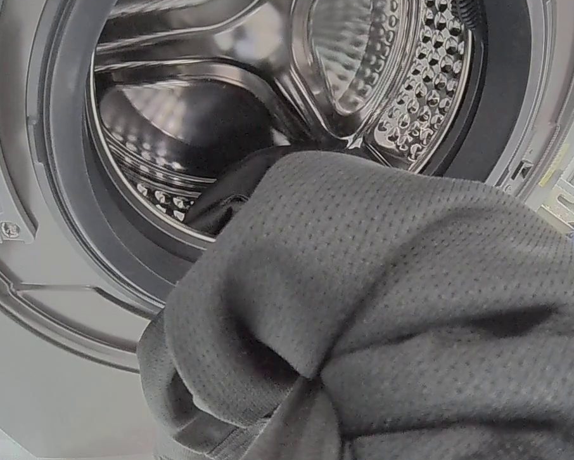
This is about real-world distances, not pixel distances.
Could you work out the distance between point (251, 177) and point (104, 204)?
8.9 inches

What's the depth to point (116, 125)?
It's about 16.2 inches away.

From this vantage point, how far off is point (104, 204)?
6.6 inches from the camera.

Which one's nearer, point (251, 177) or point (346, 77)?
point (251, 177)

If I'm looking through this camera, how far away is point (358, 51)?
Roughly 17.4 inches.

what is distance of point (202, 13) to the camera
About 12.9 inches.

